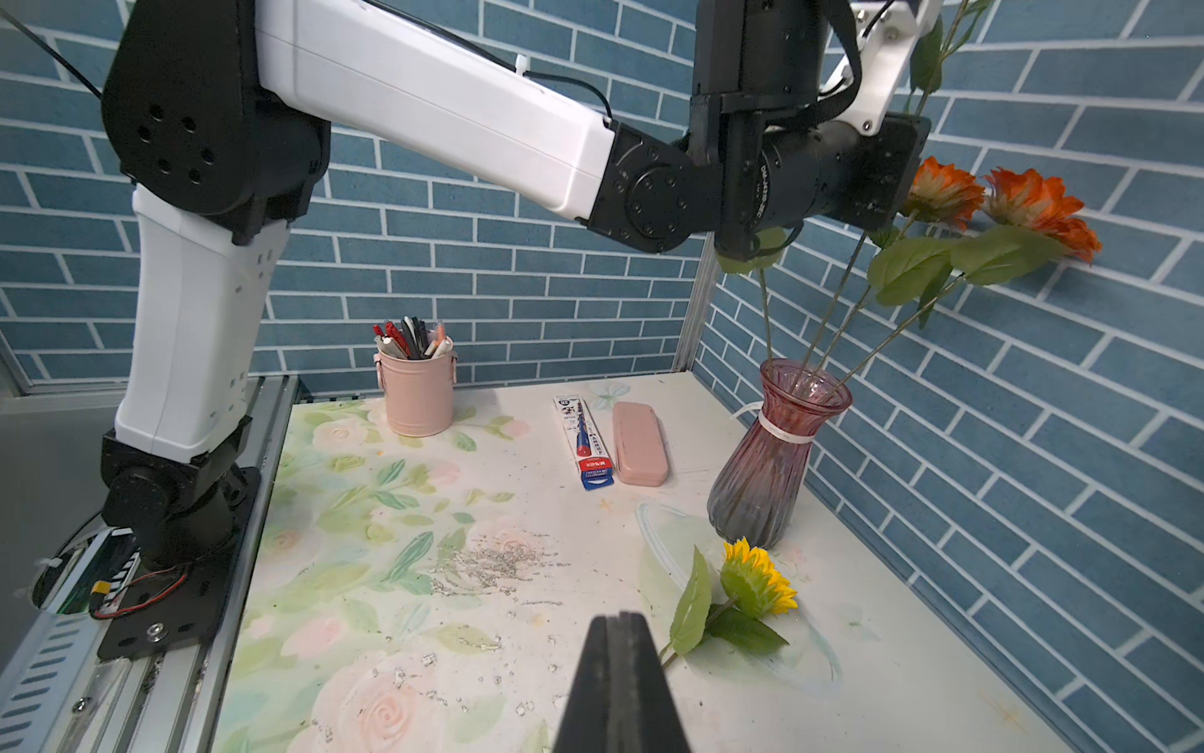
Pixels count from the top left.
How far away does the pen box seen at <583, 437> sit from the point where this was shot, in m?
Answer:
0.645 metres
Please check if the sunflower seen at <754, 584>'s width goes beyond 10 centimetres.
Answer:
no
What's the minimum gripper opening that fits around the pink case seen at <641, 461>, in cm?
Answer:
7.7 centimetres
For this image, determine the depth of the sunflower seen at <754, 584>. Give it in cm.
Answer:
45.1 centimetres
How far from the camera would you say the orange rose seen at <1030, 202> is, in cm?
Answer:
35.8 centimetres
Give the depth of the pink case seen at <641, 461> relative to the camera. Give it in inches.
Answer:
23.8 inches
